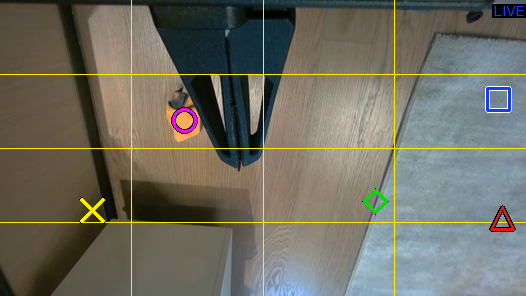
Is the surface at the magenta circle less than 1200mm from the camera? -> yes
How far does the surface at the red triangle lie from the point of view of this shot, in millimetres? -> 888
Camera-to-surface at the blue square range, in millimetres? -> 715
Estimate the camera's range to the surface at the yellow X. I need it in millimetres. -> 789
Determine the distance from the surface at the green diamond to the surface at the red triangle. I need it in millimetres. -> 445
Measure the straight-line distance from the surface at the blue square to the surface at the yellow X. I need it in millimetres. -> 1209
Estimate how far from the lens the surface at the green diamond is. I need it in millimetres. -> 872
